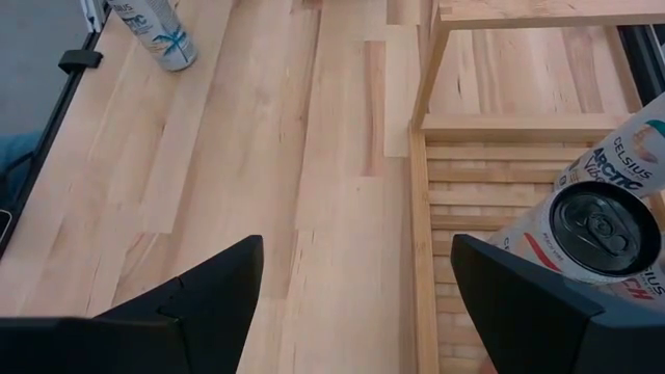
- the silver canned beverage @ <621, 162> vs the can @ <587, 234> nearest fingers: The can
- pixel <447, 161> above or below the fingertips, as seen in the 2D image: Above
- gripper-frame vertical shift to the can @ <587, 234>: Down 3.3 cm
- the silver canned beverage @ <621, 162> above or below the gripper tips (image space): Above
